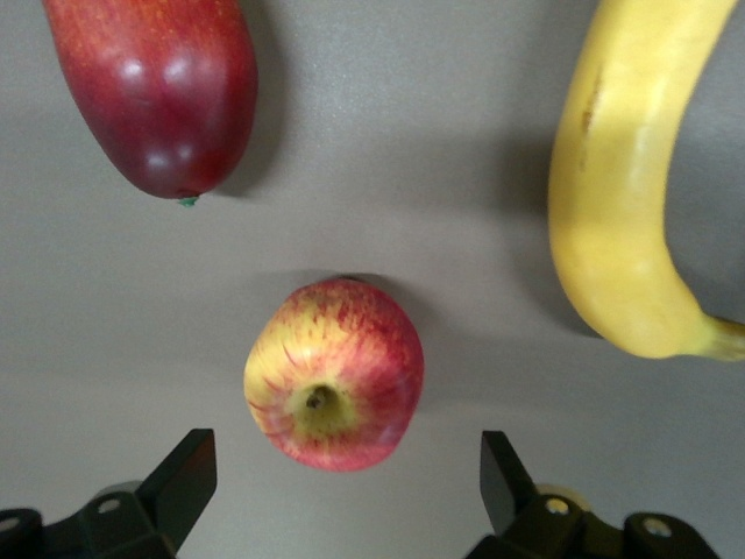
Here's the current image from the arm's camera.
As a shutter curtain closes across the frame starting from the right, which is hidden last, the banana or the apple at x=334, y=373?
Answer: The apple
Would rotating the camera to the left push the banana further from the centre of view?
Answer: Yes
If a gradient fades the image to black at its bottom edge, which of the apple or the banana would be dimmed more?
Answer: The apple
